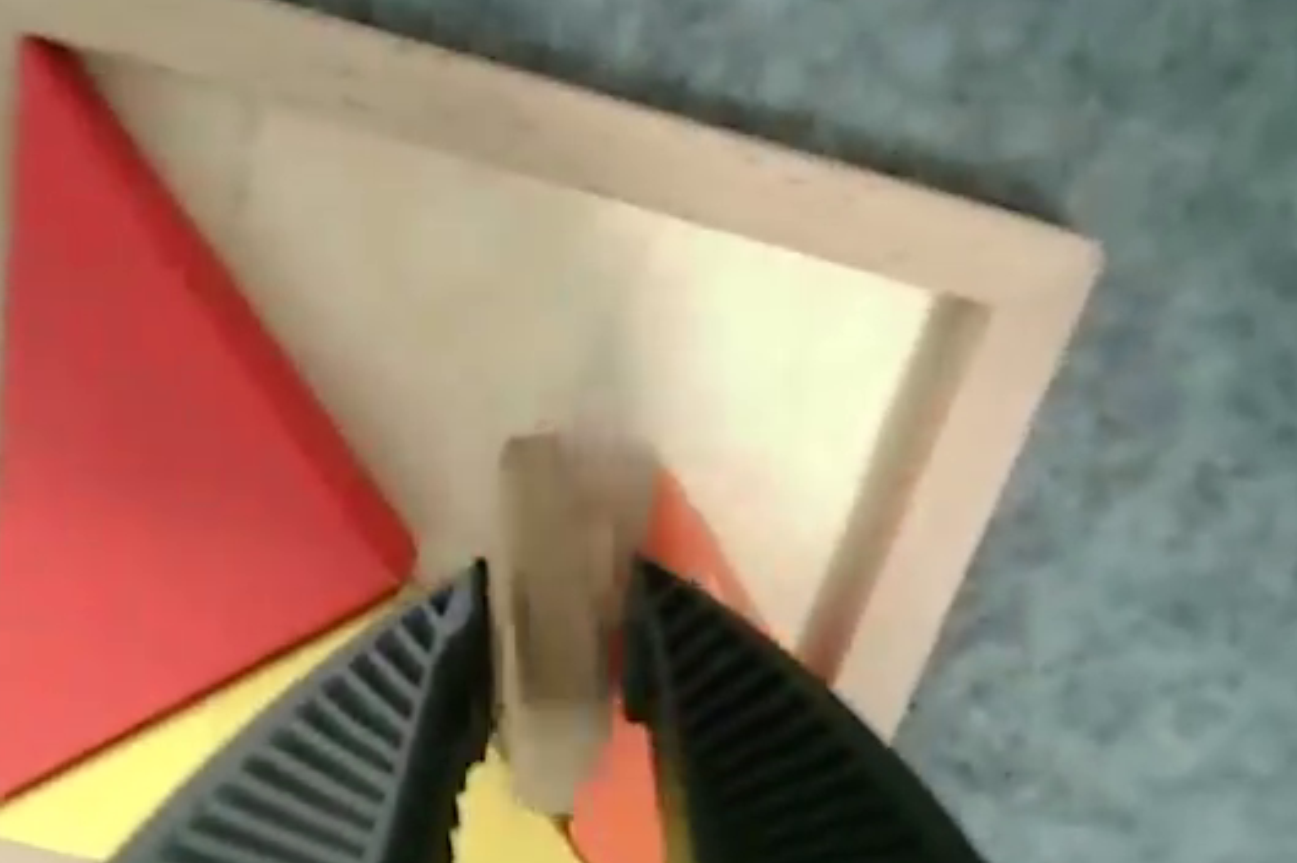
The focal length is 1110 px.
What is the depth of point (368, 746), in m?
0.096
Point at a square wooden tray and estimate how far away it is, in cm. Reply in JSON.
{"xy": [484, 248], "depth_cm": 12.1}
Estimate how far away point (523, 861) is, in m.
0.148
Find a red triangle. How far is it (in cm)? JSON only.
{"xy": [190, 523], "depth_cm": 12.9}
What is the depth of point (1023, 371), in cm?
11.9
